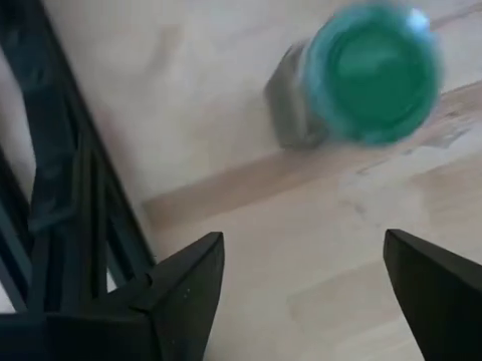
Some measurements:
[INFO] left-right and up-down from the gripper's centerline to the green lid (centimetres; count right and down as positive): 1.9, -5.5
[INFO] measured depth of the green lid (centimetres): 9.4
